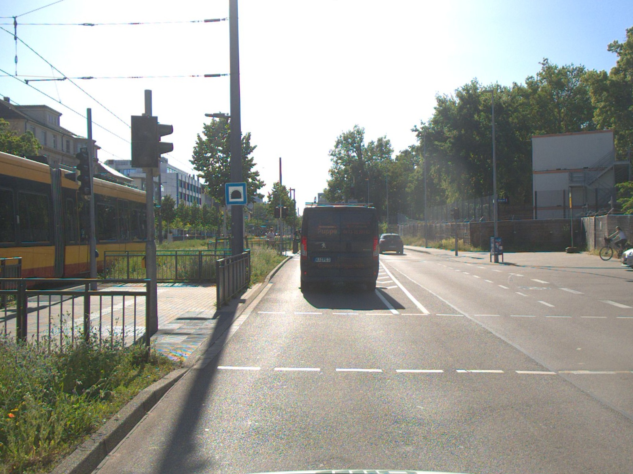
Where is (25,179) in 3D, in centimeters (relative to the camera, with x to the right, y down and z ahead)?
(-715, -135, 1590)

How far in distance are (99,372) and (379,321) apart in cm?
630

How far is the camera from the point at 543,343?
913 cm

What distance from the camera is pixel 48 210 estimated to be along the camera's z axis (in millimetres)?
17298

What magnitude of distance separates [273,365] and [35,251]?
10843mm

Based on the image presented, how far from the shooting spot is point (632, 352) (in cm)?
849

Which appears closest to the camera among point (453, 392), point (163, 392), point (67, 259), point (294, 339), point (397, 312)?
point (163, 392)

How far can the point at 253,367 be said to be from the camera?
24.4ft

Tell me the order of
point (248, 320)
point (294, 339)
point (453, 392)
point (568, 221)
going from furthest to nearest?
point (568, 221) > point (248, 320) > point (294, 339) > point (453, 392)

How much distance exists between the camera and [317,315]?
1214cm

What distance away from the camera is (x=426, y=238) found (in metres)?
58.2

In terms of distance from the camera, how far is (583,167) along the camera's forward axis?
50271mm

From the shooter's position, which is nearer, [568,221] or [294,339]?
[294,339]

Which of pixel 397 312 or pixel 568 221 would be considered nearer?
pixel 397 312

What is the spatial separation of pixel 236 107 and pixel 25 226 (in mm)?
6331

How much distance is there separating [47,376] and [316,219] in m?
11.1

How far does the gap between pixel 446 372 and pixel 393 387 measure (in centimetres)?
102

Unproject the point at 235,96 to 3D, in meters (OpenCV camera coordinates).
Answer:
(-2.29, -3.81, 18.20)

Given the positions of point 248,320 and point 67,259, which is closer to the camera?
point 248,320

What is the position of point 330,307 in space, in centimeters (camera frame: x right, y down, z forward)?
(29, 140, 1328)

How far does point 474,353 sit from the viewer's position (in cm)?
848

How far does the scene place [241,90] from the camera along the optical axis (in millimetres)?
18116

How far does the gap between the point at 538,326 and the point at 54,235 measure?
12889mm
